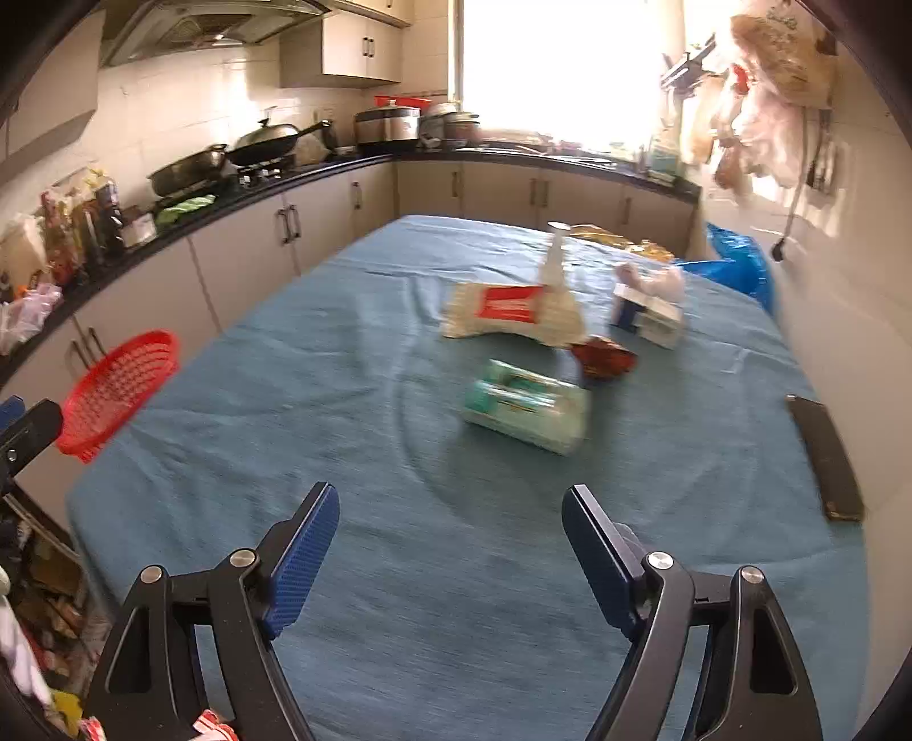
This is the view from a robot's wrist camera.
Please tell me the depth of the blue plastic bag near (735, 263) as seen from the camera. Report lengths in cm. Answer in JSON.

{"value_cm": 59.4}

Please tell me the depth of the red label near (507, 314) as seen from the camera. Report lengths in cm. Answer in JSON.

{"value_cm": 30.0}

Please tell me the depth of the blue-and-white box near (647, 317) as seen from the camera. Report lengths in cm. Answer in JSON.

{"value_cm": 31.0}

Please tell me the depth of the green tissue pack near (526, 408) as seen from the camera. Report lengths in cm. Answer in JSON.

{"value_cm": 22.0}

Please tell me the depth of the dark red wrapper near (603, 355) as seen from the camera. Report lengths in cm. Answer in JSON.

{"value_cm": 25.4}

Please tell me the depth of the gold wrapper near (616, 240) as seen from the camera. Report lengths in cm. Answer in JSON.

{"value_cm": 85.8}

